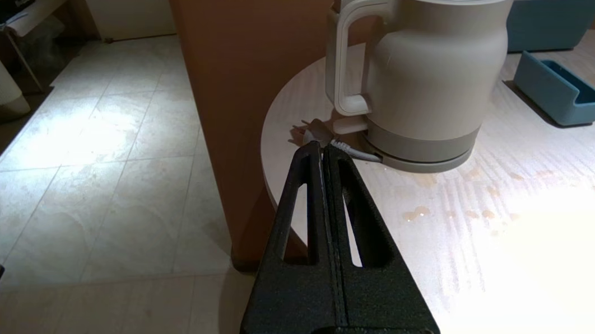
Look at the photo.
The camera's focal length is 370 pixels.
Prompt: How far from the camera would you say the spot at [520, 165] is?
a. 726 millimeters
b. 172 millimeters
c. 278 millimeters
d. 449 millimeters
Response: d

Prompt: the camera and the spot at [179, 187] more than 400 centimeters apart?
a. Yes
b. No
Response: b

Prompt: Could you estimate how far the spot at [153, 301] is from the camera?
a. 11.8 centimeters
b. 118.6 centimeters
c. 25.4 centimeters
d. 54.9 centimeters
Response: b

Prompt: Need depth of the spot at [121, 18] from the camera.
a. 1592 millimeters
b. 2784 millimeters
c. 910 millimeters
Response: b

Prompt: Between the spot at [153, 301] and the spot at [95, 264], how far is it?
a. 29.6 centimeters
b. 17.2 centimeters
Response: a

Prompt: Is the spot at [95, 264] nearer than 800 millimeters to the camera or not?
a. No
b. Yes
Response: a

